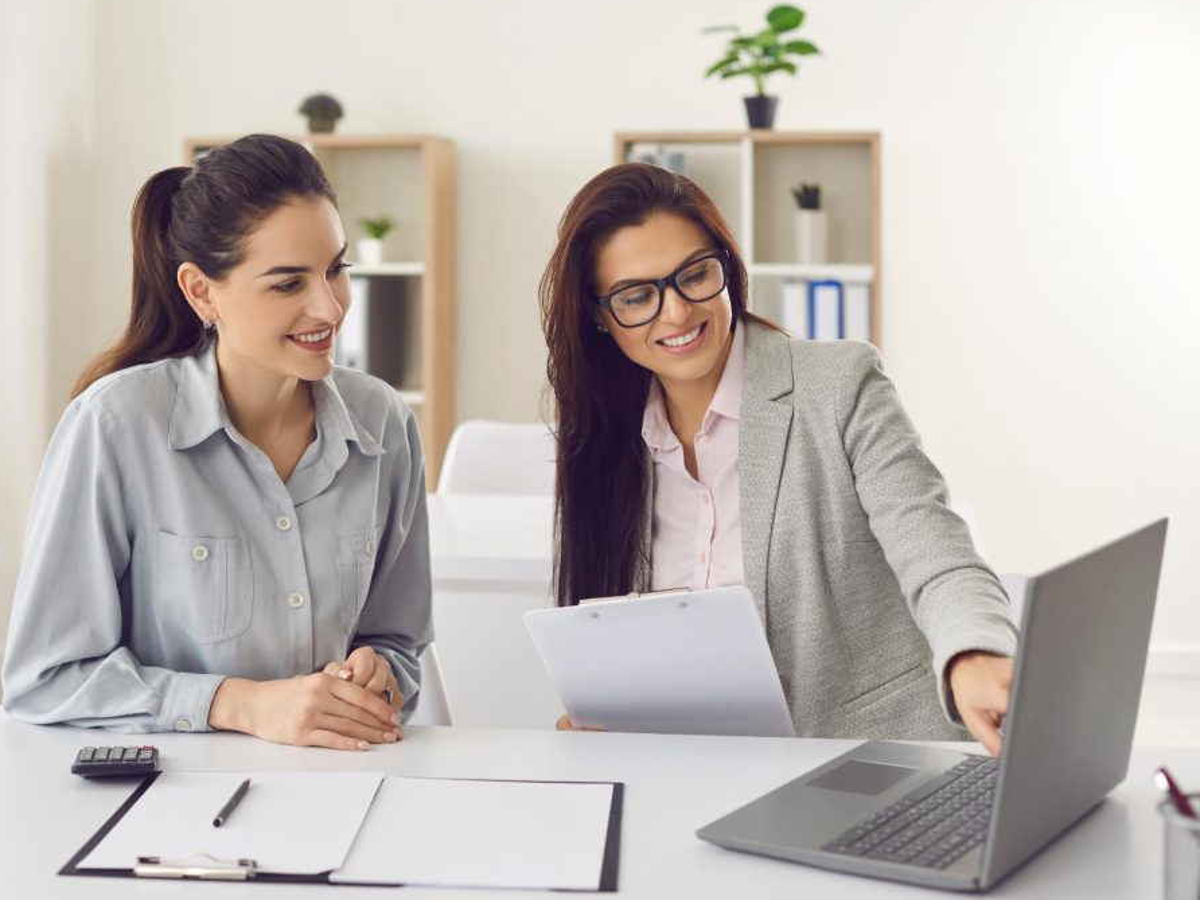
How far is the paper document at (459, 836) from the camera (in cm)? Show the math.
Endpoints: (358, 830), (618, 837)
True span ≈ 22.8 cm
Apparent span = √((618 − 358)² + (837 − 830)²) = 260 px
Focal length ≈ 1480 px
Depth = focal length × true span / apparent span = 1480 × 22.8 / 260 = 129.8 cm
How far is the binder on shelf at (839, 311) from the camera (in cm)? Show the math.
Endpoints: (816, 280), (816, 339)
True span ≈ 17.9 cm
Apparent span = 339 − 280 = 59 px
Depth = focal length × true span / apparent span = 1480 × 17.9 / 59 = 449.0 cm
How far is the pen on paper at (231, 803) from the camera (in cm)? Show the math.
Endpoints: (250, 778), (214, 827)
True span ≈ 5.5 cm
Apparent span = √((250 − 214)² + (827 − 778)²) = 61 px
Depth = focal length × true span / apparent span = 1480 × 5.5 / 61 = 133.4 cm
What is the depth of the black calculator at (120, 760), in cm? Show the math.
Endpoints: (72, 764), (159, 761)
True span ≈ 8.5 cm
Apparent span = √((159 − 72)² + (764 − 761)²) = 87 px
Depth = focal length × true span / apparent span = 1480 × 8.5 / 87 = 144.6 cm
